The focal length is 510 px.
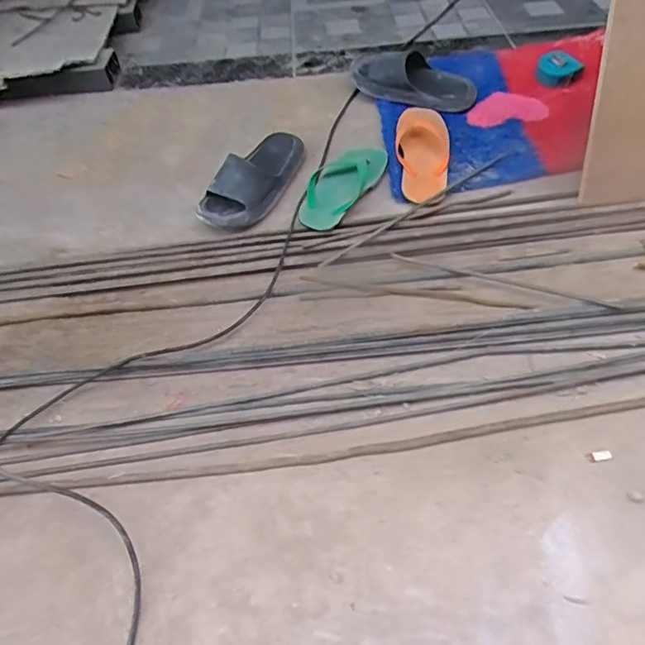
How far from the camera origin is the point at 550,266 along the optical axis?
83.9 cm

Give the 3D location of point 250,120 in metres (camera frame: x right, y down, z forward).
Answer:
(-0.165, -0.462, 1.154)

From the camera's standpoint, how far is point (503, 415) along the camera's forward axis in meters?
0.66

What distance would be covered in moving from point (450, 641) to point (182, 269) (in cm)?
66.6

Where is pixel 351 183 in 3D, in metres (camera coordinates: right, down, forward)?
(0.055, -0.262, 0.949)

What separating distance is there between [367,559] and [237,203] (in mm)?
642

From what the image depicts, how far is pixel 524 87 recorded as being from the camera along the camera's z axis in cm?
111.5

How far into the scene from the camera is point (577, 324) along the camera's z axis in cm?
73.0

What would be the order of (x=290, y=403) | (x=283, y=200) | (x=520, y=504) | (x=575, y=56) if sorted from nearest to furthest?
(x=520, y=504)
(x=290, y=403)
(x=283, y=200)
(x=575, y=56)

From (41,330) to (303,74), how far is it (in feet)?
2.79

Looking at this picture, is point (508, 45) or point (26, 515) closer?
point (26, 515)

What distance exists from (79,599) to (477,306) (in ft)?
2.12

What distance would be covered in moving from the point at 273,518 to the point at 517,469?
30.0cm

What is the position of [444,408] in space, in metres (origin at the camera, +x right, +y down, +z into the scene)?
(0.160, 0.113, 0.665)

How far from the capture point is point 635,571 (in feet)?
1.74

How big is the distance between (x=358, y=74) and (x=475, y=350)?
72.4cm

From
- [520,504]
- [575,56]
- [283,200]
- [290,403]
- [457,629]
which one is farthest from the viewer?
[575,56]

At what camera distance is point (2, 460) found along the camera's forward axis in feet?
2.21

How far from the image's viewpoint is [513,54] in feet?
3.86

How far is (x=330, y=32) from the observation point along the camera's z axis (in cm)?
141.3

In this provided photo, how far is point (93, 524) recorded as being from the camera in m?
0.60

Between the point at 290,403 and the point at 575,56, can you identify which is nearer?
the point at 290,403

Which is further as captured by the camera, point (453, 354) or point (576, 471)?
point (453, 354)
